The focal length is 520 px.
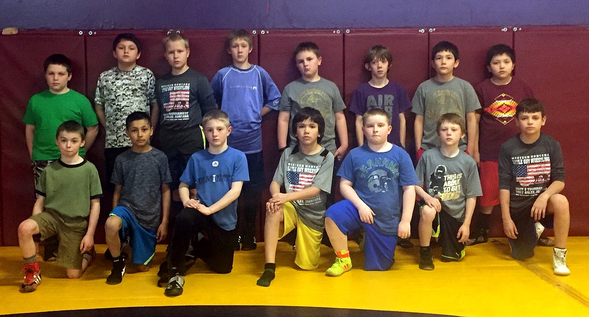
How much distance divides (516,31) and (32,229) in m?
3.89

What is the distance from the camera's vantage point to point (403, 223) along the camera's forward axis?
3420mm

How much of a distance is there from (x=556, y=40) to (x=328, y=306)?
295 cm

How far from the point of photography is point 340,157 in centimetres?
408

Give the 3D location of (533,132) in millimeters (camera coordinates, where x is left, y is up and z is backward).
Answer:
(-1695, 184, -3662)

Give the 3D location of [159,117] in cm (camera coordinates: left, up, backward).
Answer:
(105, 31, -401)

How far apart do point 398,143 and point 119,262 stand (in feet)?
7.32

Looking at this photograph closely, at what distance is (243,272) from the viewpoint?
11.5ft

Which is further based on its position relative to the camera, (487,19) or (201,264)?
(487,19)

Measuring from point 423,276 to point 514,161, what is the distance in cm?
111

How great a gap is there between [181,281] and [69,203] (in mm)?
973

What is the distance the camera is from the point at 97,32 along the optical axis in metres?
4.12

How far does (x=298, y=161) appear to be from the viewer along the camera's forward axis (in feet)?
11.9

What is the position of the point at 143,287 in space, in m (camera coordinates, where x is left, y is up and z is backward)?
(0.95, -0.81, -3.26)

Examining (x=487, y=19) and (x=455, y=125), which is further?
(x=487, y=19)

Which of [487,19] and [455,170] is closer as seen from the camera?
[455,170]

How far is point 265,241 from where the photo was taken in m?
3.48

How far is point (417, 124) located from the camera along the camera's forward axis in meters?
4.09

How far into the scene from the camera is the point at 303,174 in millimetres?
3594

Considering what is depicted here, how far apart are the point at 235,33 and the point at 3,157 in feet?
6.91

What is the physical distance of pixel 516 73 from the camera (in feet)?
13.8
